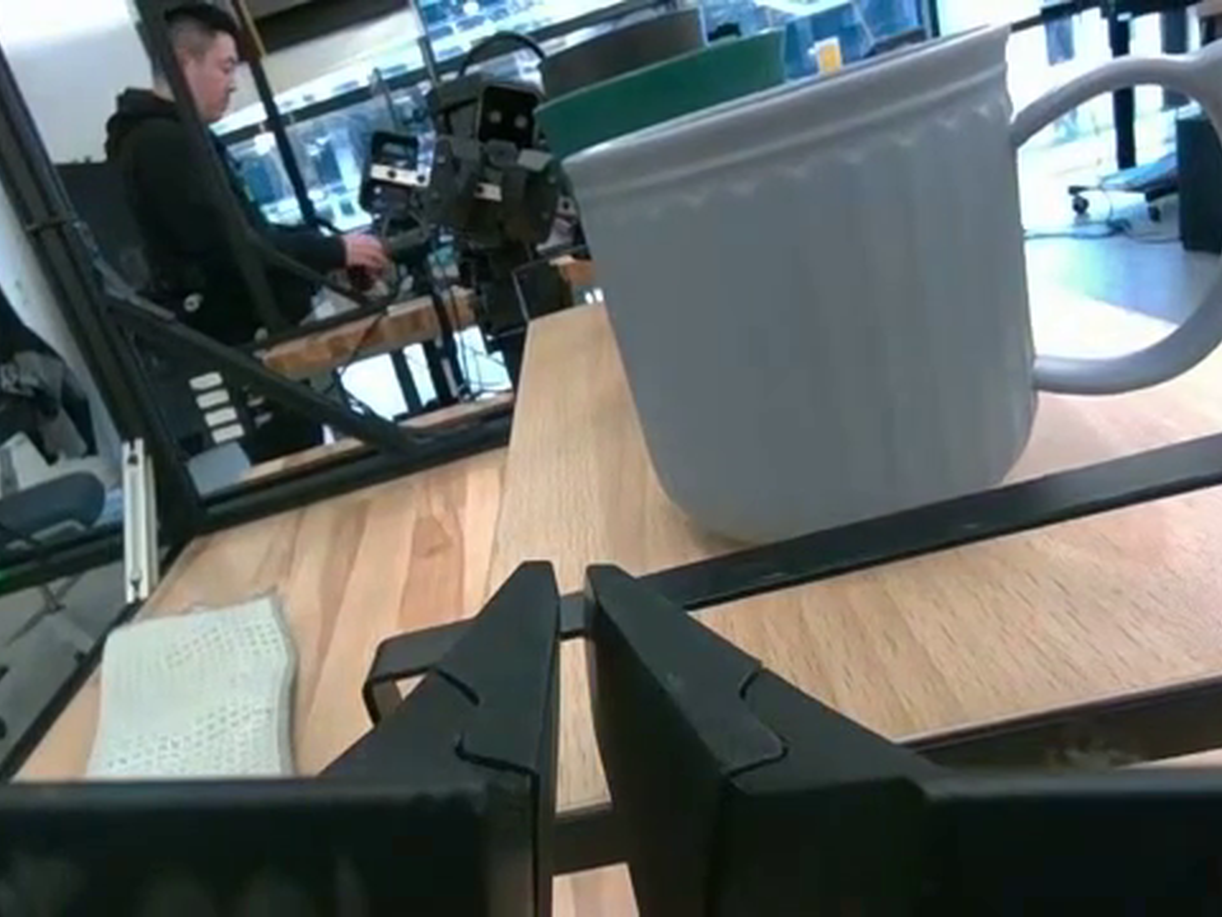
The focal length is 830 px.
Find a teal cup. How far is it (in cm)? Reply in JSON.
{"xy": [726, 72], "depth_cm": 24.1}
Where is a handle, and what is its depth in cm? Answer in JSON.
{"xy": [1202, 75], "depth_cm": 13.3}
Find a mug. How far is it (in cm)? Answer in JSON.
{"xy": [805, 227], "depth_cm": 14.1}
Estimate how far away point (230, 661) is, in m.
0.509
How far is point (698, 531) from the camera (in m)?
0.202
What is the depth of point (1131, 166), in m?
3.956
